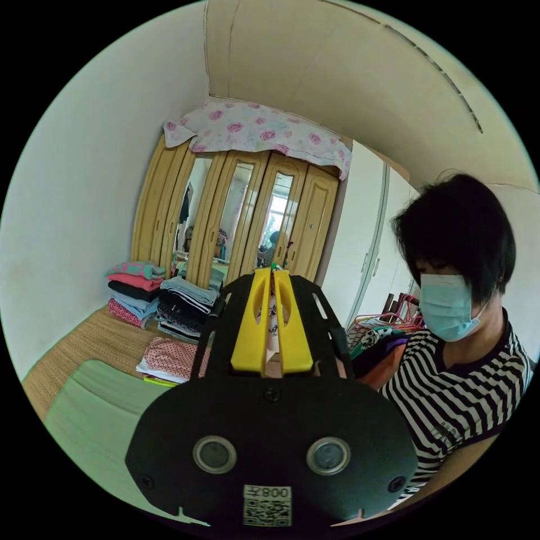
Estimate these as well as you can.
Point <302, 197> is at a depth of 5.9 feet.
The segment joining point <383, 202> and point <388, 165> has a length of 2.5 feet.
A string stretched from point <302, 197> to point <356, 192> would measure 2.4 feet.
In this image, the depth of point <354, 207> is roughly 5.6 feet.
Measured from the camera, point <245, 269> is 6.1 feet away.
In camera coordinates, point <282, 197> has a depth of 5.9 feet.
